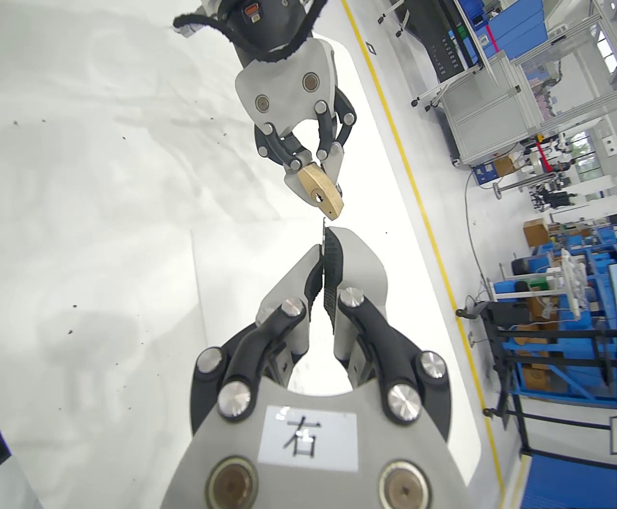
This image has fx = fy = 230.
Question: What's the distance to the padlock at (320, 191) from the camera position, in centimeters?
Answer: Approx. 18 centimetres.

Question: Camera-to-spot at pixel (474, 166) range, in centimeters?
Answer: Approx. 285 centimetres.

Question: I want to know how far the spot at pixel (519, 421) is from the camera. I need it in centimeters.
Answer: Approx. 202 centimetres.

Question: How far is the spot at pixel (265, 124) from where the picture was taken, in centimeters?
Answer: Approx. 17 centimetres.

